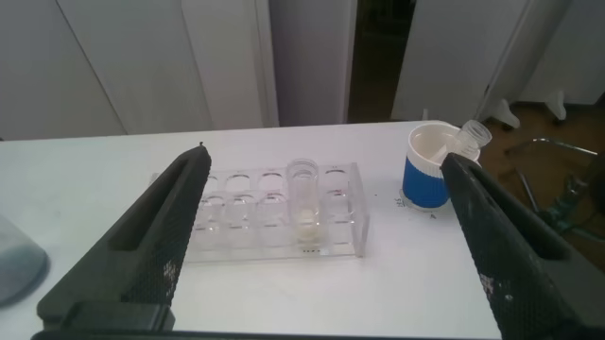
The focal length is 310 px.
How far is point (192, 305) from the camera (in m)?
0.31
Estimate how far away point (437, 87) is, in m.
1.43
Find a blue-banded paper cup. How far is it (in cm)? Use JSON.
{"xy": [425, 195], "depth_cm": 36.4}
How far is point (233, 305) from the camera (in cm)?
30.9
